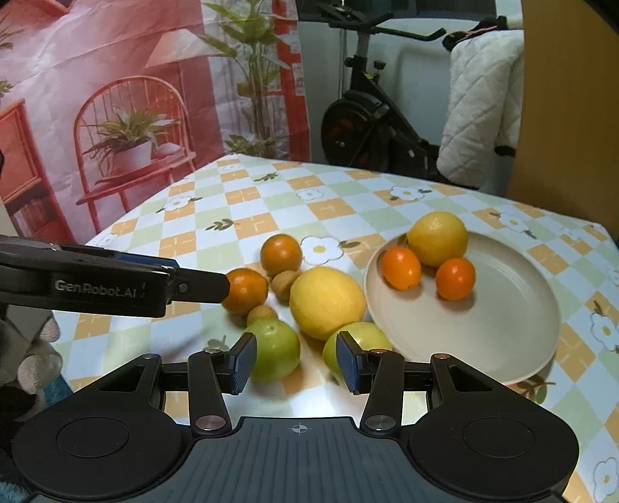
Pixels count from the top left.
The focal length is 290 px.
pixel [129, 341] range from camera - 24.6 centimeters
depth to the large lemon at pixel [327, 303] - 20.4 centimeters
nearest to cam (pixel [109, 360]|pixel [55, 282]) - pixel [55, 282]
depth of pixel [267, 49] - 84.3 centimeters
farther object (pixel [310, 175] | the beige plate at pixel [503, 333]) - pixel [310, 175]
pixel [489, 101] depth value - 52.3 centimeters
pixel [403, 122] range from camera - 99.6 centimeters
